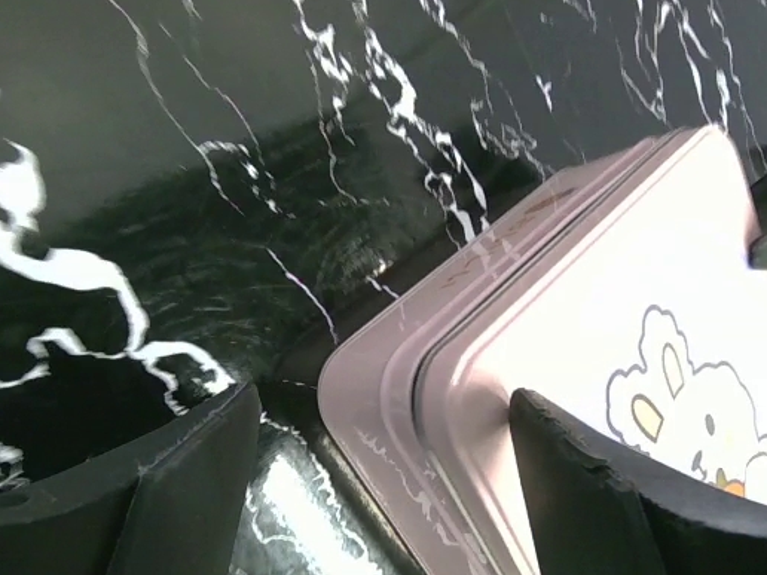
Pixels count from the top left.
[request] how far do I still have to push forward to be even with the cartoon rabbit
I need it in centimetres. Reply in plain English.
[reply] The forward distance from the fingertips along the approach axis to the cartoon rabbit is 2.8 cm.
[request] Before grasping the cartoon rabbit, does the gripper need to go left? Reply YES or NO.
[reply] NO.
